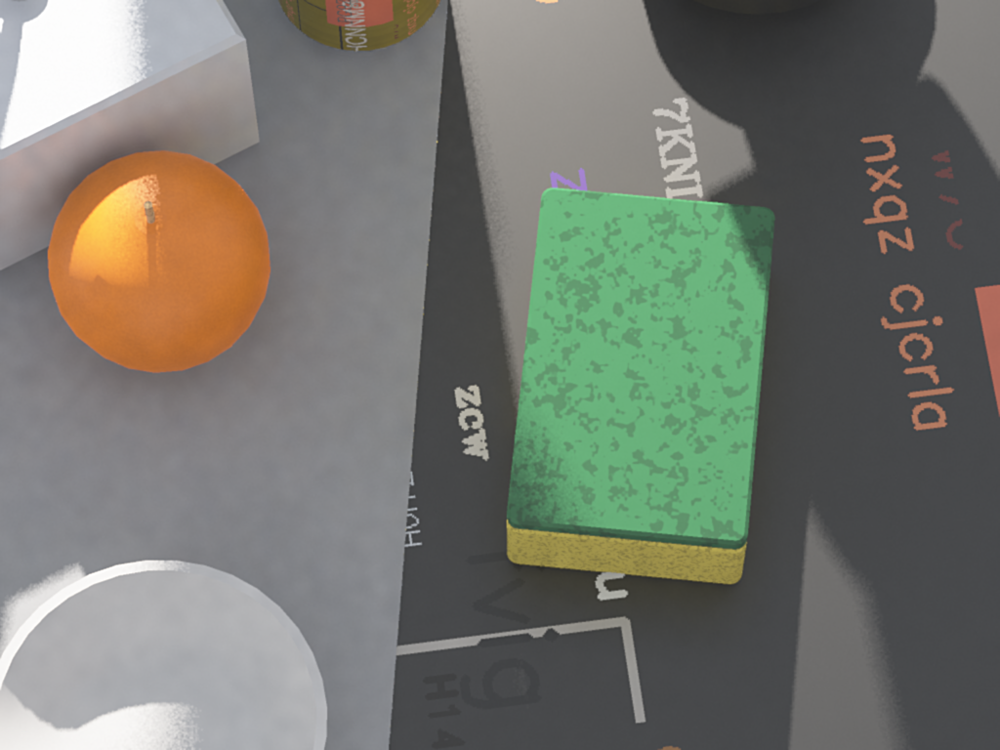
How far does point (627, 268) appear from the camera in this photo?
1.21 metres

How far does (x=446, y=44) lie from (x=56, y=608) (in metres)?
0.22

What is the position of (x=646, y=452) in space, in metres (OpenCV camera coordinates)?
(0.042, 0.022, 1.183)

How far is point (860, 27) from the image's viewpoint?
4.181 feet

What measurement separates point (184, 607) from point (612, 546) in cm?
12.4

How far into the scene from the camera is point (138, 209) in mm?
1186

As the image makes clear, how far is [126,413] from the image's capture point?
1.23 m

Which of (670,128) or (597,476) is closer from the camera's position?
(597,476)

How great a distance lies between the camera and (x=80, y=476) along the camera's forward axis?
1.22 meters

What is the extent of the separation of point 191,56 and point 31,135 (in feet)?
0.17

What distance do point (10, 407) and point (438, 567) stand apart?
0.14m

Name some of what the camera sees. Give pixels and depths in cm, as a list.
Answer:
- sponge (641, 386): 119.1 cm

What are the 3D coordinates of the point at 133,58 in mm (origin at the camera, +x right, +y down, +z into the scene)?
(-105, -91, 1190)

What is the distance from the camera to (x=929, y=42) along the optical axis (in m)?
1.27

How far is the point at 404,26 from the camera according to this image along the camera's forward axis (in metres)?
1.26

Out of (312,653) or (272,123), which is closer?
(312,653)

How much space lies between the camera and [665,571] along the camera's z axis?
47.25 inches
